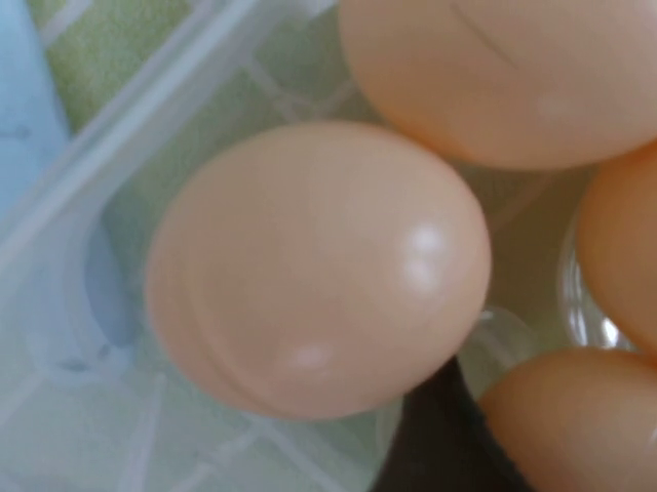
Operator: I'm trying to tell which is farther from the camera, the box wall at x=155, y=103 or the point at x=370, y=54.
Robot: The box wall at x=155, y=103
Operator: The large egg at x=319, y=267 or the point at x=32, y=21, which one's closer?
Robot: The large egg at x=319, y=267
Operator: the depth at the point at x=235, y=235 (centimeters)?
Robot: 8.3 cm
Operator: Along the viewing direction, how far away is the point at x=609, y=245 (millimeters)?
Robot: 96 mm
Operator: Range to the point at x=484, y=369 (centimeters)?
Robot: 13.1 cm
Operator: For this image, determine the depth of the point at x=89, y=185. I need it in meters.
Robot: 0.115 m
